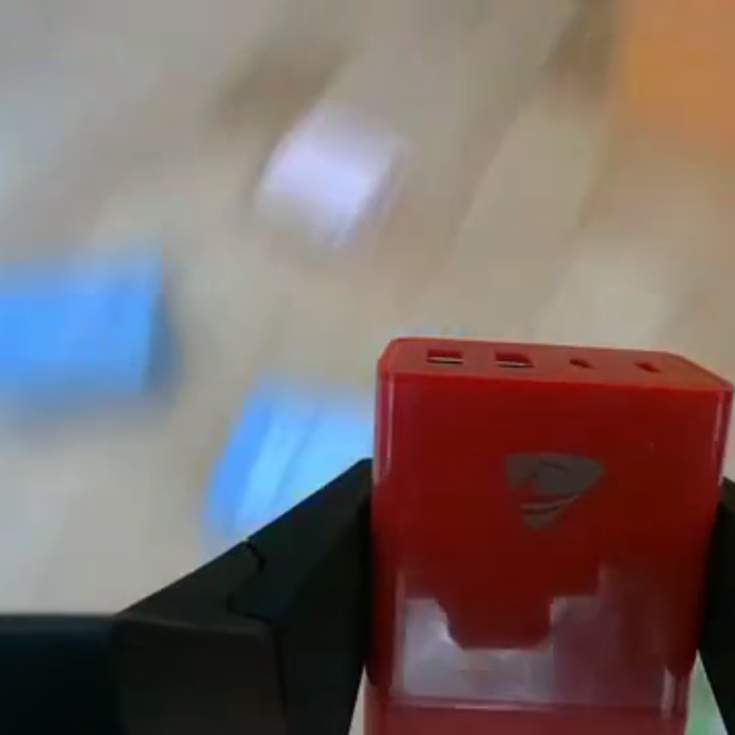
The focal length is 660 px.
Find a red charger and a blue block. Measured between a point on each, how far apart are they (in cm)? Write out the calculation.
Red charger: pixel (548, 446), depth ≈ 8.2 cm
Blue block: pixel (76, 346), depth ≈ 21.3 cm
Gap across the image ≈ 13.7 cm
Depth gap = 21.3 - 8.2 = 13.1 cm
Straight-line distance = sqrt(gap across the image^2 + depth gap^2) = sqrt(13.7^2 + 13.1^2) = 19.0 cm
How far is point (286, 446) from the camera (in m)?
0.201
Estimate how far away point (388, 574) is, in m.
0.084
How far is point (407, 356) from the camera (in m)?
0.090
